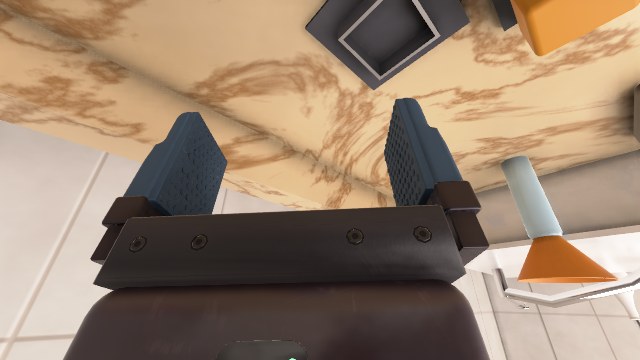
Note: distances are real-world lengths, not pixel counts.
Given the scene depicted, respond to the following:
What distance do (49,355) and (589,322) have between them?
3.154 metres

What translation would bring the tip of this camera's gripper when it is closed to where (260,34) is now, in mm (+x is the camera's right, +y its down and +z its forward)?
(-46, -114, 96)

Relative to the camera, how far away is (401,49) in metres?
0.229

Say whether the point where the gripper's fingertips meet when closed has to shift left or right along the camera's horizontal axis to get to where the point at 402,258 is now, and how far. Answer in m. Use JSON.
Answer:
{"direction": "right", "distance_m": 0.031}

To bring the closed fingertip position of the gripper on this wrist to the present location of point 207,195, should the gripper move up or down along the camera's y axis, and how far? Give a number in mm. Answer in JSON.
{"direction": "down", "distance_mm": 33}

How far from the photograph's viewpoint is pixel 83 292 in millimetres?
551

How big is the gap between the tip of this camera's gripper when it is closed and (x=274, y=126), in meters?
0.228

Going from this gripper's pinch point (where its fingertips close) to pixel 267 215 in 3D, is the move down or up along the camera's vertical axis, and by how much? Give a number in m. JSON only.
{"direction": "down", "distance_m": 0.035}

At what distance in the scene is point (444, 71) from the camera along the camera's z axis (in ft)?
0.848

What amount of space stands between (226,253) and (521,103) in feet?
1.260

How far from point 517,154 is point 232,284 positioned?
1.635 ft

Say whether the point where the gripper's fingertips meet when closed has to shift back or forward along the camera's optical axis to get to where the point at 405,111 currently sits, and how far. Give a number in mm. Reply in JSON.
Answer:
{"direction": "back", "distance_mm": 24}

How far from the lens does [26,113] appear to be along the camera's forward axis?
20.9 cm

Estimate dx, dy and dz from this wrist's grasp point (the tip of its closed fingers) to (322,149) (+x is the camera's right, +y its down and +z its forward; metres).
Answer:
(0.015, -0.026, 0.265)

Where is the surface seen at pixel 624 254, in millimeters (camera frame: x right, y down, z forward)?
(646, 158, 500)

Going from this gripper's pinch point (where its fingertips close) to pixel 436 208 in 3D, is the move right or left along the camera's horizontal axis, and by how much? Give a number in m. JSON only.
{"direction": "right", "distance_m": 0.044}

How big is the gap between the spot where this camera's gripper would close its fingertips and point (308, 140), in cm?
24.6

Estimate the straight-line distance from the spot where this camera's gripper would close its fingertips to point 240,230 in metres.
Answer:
0.074

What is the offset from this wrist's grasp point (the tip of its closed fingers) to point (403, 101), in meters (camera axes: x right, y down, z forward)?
(0.049, -0.011, -0.020)

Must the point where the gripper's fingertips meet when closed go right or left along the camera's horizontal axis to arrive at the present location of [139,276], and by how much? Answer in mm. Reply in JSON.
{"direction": "left", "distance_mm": 36}
